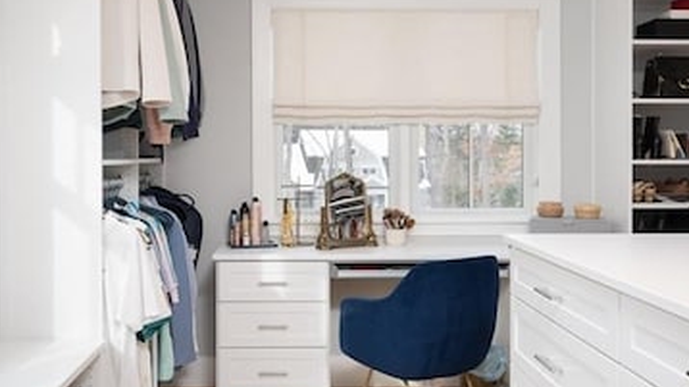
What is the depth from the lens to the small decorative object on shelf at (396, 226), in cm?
364.4
